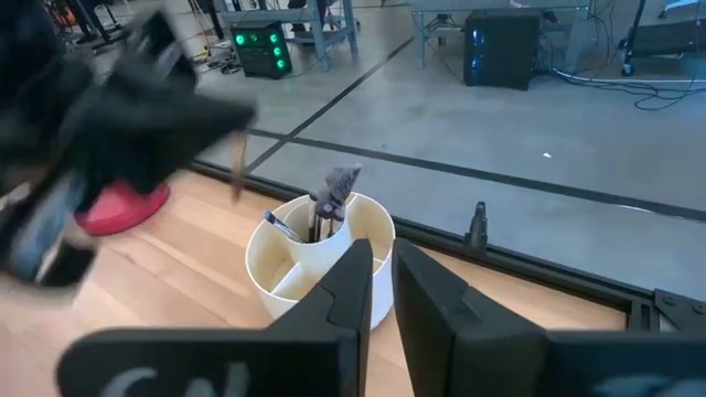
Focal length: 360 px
(1) Depth estimate for the spot at pixel (481,263), please.
Options: 0.3 m | 0.4 m
Solution: 0.4 m
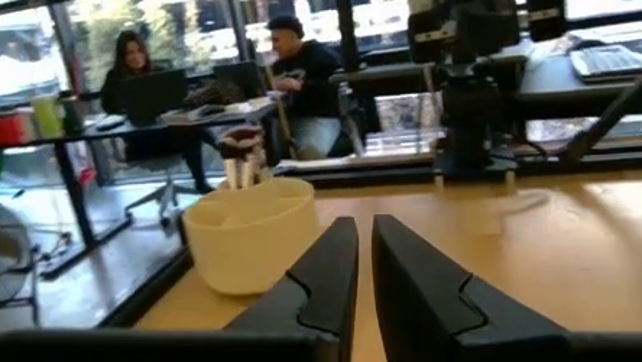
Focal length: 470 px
(2) Depth estimate for the spot at pixel (394,76), please.
Options: 1.0 m | 1.8 m | 3.0 m
Solution: 1.0 m
